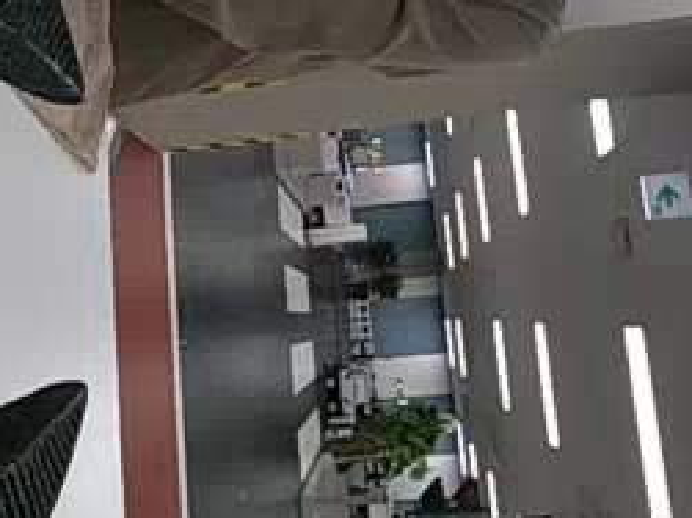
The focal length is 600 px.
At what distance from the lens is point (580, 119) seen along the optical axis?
182.91 inches

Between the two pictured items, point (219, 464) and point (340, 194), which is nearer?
point (219, 464)

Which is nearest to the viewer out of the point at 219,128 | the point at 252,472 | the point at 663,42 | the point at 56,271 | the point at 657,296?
the point at 56,271

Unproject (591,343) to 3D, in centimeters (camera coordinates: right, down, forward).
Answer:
(195.4, 66.9, 489.1)

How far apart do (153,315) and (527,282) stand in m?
4.975

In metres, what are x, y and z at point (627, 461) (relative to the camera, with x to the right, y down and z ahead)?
(2.003, 1.446, 4.400)

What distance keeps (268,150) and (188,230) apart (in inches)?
128.02

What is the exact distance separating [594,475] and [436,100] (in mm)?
3922

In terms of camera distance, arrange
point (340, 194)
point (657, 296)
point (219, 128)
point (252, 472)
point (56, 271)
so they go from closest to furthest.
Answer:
point (56, 271) < point (219, 128) < point (657, 296) < point (252, 472) < point (340, 194)

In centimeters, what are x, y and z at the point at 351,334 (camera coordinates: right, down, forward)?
(7.6, 122.4, 980.2)

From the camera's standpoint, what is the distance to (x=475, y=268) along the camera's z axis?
29.918 ft

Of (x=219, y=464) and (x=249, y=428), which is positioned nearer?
(x=219, y=464)

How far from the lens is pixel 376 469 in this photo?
871.2 centimetres

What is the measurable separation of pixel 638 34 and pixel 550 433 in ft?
16.738

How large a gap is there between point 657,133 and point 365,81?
6.412 ft

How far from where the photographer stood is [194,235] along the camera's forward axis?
3.676m

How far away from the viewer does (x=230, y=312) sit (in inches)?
169.06

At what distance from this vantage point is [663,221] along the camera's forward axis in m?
3.457

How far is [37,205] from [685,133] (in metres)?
3.352

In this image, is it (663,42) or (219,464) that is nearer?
(663,42)

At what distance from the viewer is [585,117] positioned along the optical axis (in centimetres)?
450.1

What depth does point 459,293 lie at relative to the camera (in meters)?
8.986

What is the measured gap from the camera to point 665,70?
8.474 ft
